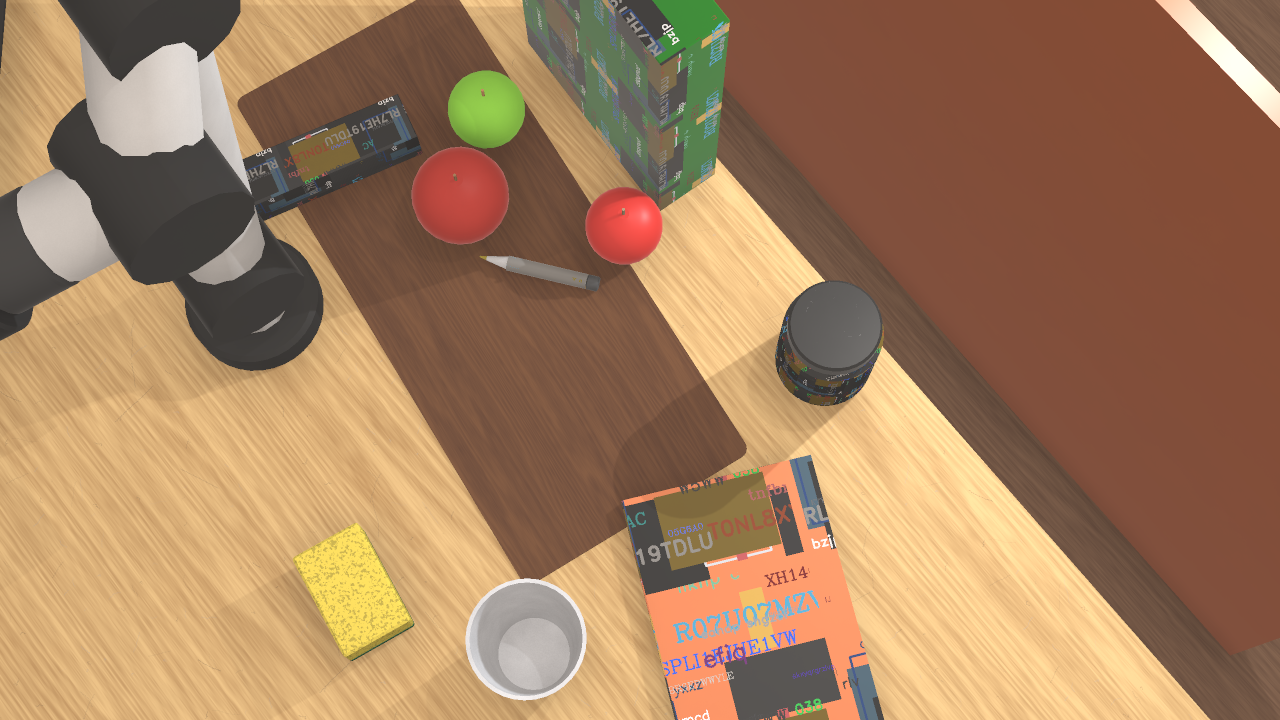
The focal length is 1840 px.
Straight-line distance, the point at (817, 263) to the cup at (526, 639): 3.5 ft.
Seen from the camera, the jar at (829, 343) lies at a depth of 4.6 ft.
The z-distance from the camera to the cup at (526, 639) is 4.7 ft.
